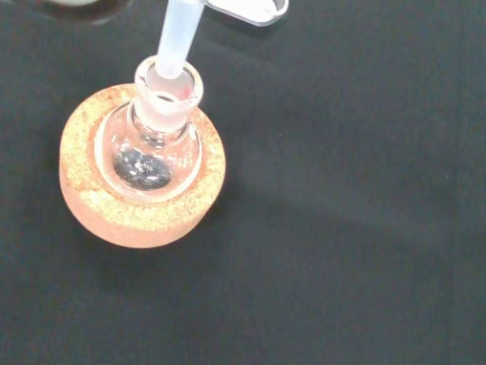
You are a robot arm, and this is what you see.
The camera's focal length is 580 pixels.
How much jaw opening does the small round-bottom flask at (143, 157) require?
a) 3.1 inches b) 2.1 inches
a) 3.1 inches

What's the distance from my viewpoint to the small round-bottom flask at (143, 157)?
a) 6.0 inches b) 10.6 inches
b) 10.6 inches

